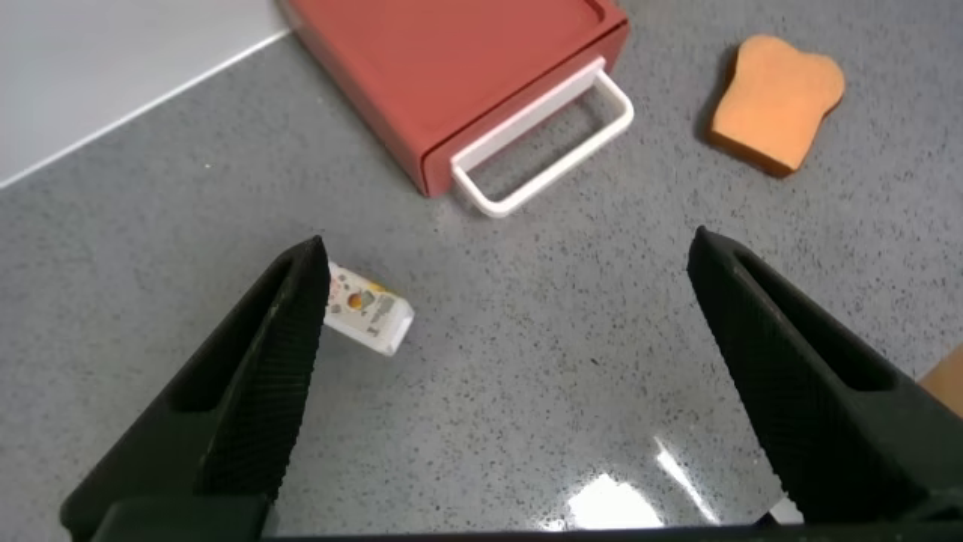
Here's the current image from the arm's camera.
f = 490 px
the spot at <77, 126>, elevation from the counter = 0.7 inches
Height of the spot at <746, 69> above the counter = 0.9 inches
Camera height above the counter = 14.9 inches
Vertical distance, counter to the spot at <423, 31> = 2.8 inches
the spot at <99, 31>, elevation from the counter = 3.1 inches
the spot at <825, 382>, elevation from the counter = 12.0 inches
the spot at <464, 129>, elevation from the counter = 3.1 inches
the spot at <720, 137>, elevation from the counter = 0.6 inches
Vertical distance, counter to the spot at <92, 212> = 0.0 inches
